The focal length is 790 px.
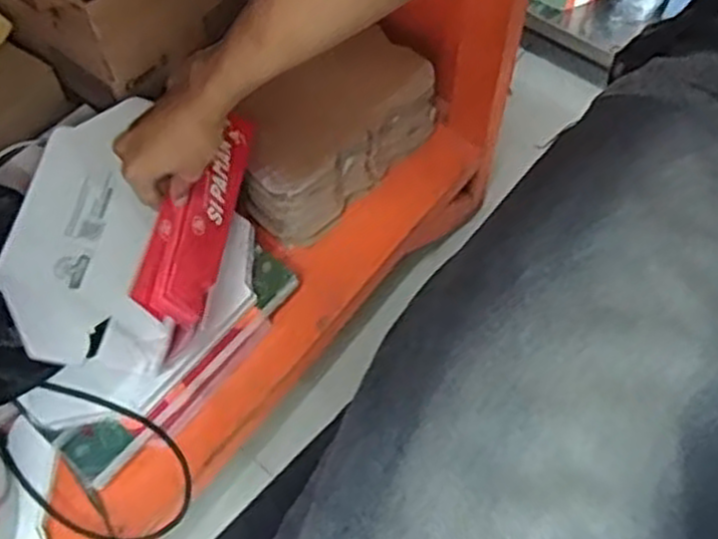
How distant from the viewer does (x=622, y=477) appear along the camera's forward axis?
9.37 inches

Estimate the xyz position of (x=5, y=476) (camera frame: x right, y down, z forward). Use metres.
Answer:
(-0.334, 0.192, 0.778)

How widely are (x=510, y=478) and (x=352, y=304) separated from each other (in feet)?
2.166

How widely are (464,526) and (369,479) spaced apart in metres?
0.032

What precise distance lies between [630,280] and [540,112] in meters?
1.046

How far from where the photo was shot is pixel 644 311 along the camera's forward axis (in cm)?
26.7

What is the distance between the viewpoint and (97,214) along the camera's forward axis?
0.835 m

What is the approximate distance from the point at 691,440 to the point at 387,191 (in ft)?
2.273

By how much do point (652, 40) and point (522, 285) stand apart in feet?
0.604

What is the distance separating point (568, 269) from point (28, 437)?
67.4 centimetres

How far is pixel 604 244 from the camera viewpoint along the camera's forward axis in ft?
0.923

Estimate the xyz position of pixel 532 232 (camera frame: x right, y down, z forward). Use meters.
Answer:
(0.064, -0.014, 0.294)

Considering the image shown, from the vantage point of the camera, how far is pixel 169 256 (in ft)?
2.262

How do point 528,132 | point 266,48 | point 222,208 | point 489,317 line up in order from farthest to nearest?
1. point 528,132
2. point 222,208
3. point 266,48
4. point 489,317

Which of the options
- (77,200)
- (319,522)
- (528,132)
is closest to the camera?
(319,522)

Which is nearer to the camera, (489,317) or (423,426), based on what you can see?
(423,426)

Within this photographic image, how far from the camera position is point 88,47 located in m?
0.799

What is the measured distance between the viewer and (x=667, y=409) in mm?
256

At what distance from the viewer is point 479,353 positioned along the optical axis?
10.00 inches

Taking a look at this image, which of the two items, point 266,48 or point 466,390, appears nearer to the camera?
point 466,390

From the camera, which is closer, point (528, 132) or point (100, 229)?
point (100, 229)

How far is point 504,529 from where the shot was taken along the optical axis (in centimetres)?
21.5

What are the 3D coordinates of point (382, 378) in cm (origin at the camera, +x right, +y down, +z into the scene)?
(0.8, 3.6, 27.5)
